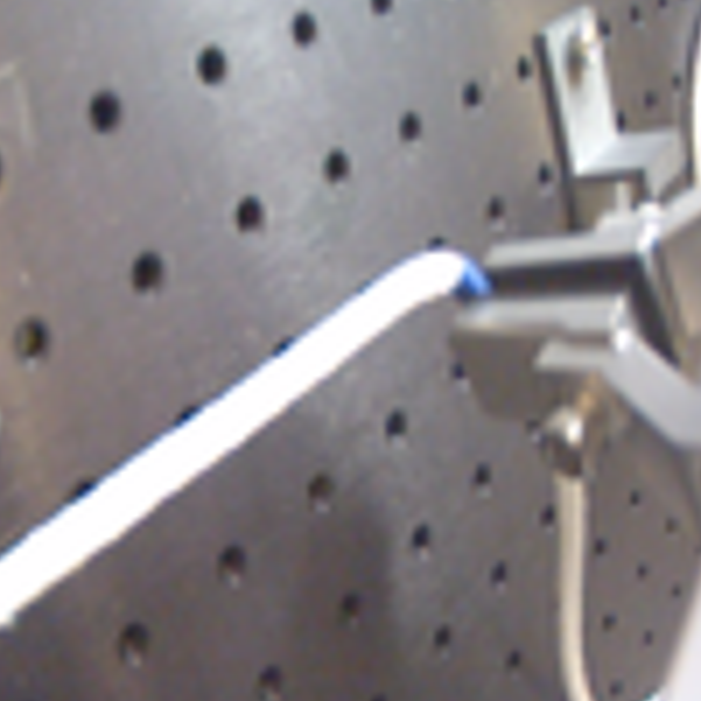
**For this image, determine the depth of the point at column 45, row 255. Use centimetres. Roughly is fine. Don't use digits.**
twelve centimetres

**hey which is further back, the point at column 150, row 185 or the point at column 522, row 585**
the point at column 522, row 585

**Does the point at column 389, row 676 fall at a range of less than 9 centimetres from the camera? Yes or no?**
no

